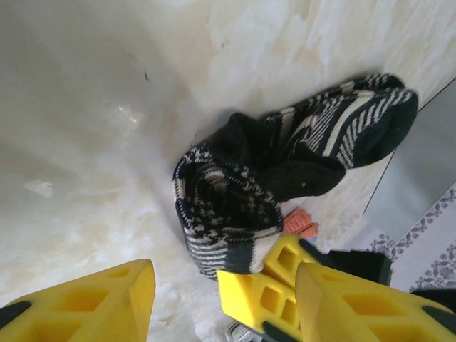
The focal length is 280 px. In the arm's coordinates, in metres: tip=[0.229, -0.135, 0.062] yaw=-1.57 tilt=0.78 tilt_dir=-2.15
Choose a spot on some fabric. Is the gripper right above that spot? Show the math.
Fabric: at (217, 184)
Where the gripper would land: (150, 185)
Error right in the image ≈ 0.023 m
Error up in the image ≈ -0.001 m
Image right, in the arm's axes = (cos(yaw), sin(yaw)) = (cos(-1.57), sin(-1.57)) = (0.001, -1.000)
Image up, in the arm's axes = (-sin(yaw), cos(yaw)) = (1.000, 0.001)
Move = error right × image right + error up × image up = 0.023 × (0.001, -1.000) + (-0.001) × (1.000, 0.001) = (-0.001, -0.023) m
Goal = tip + move = (0.229, -0.135) + (-0.001, -0.023) = (0.228, -0.158) m
Length of the move = √((-0.001)² + (-0.023)²) = 0.023 m
Lined up (within 0.02 m)? 0.023 ≥ 0.02, so no
